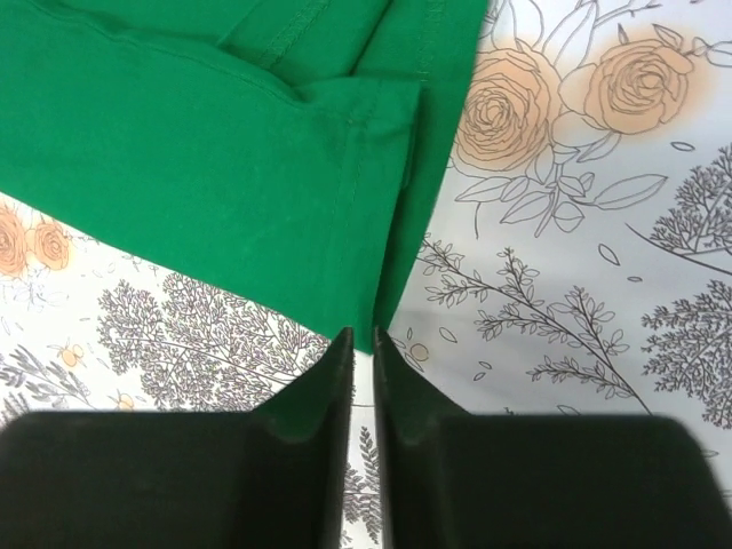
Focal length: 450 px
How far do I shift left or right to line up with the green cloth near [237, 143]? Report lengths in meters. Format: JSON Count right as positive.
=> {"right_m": -0.052}
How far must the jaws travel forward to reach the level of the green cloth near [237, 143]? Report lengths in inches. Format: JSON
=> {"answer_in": 3.1}
